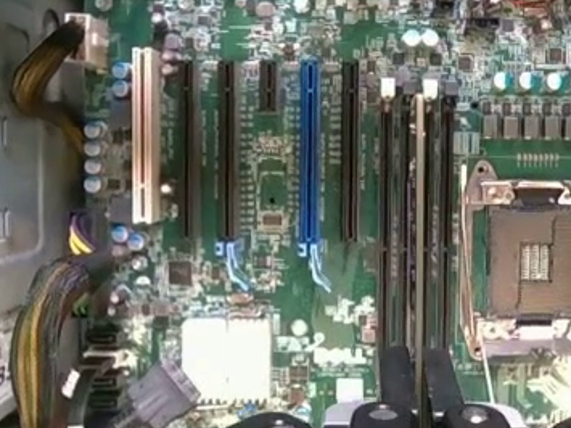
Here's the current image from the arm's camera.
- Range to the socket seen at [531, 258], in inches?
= 12.3
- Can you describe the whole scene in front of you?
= I'm looking down at a green computer motherboard inside a metal case, with a row of long expansion slots, one of them blue and one of them whitish. Bundles of cables run along the left side, and a processor socket in a metal frame is on the right. My gripper's dark fingers reach in from the bottom, near the memory slots.
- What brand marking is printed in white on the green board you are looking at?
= DELL
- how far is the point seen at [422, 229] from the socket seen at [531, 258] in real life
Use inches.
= 2.3
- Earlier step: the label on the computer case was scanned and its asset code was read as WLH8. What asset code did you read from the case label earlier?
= WLH8
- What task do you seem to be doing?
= Inserting or removing a memory module
